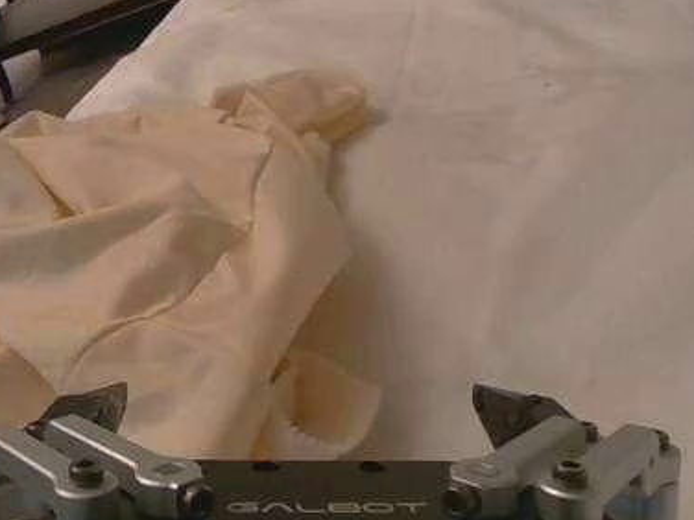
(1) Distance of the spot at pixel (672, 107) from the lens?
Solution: ~14.8 in
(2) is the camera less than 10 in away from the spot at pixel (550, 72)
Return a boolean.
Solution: False
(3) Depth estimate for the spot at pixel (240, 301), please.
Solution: ~11.0 in
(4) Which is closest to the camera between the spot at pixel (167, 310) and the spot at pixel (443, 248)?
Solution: The spot at pixel (167, 310)
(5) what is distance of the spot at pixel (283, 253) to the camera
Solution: ~11.5 in
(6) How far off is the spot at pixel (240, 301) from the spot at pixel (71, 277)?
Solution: ~3.5 in
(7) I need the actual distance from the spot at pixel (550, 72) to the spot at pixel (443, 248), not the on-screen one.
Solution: ~6.7 in
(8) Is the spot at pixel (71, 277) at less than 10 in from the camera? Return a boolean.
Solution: False
